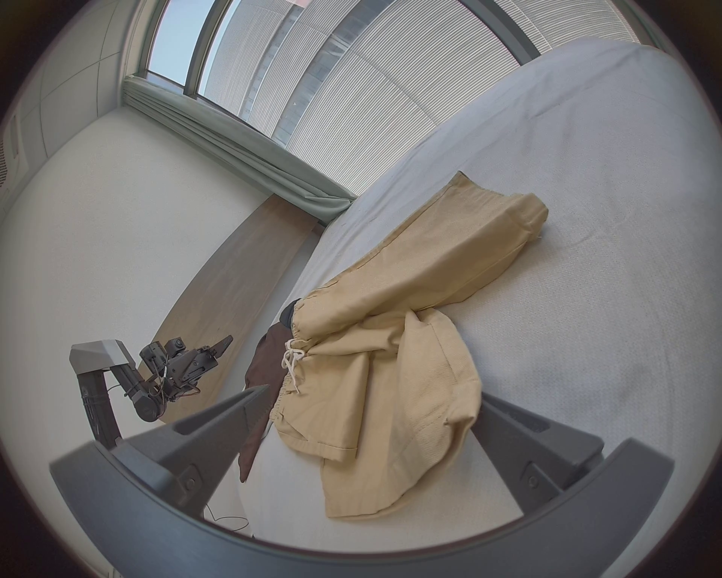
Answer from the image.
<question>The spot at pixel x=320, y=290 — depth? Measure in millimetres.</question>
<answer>Depth: 494 mm.</answer>
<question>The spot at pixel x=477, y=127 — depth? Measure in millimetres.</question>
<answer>Depth: 362 mm.</answer>
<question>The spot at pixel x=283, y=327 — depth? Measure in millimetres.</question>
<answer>Depth: 543 mm.</answer>
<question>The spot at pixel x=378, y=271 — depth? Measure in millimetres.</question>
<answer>Depth: 346 mm.</answer>
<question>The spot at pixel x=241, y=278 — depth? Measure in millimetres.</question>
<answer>Depth: 952 mm.</answer>
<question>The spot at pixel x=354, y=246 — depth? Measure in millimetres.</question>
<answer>Depth: 560 mm.</answer>
